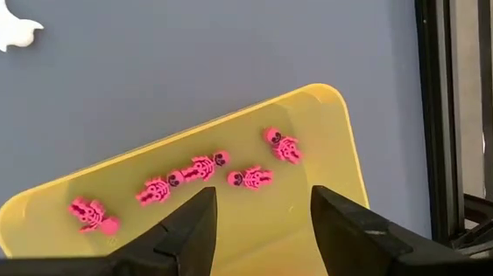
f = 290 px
### How far forward along the gripper's axis does the pale yellow tray at 325,131 sit relative to the gripper's fingertips in millimetres?
Roughly 82 mm.

### Along the gripper frame's vertical axis, how far is the pale yellow tray at 325,131 from where the gripper points in millimetres?
Up by 6 mm.

### How far laterally do the gripper fingers have to travel to be aligned with the pale yellow tray at 325,131 in millimetres?
Right by 47 mm.

